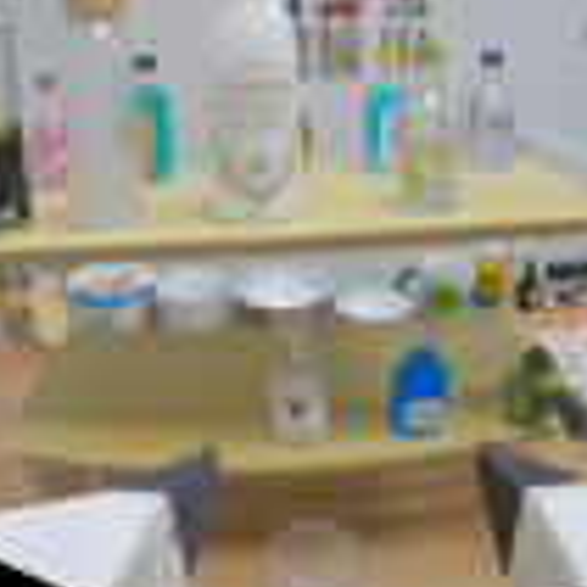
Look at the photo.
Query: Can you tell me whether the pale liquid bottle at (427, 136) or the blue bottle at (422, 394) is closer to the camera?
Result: pale liquid bottle
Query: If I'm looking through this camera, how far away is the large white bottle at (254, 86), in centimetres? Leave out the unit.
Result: 23.2
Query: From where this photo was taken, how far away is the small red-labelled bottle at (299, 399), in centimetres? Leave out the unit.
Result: 32.3
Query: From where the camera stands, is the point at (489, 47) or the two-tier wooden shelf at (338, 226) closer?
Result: two-tier wooden shelf at (338, 226)
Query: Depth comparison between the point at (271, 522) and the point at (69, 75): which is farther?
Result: point at (271, 522)
